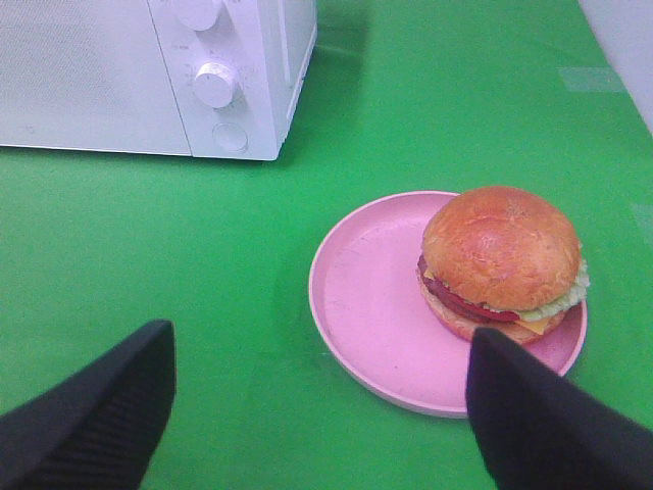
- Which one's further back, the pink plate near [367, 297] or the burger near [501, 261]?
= pink plate
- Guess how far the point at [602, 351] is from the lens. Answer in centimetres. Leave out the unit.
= 37.7
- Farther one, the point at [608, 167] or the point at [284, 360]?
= point at [608, 167]
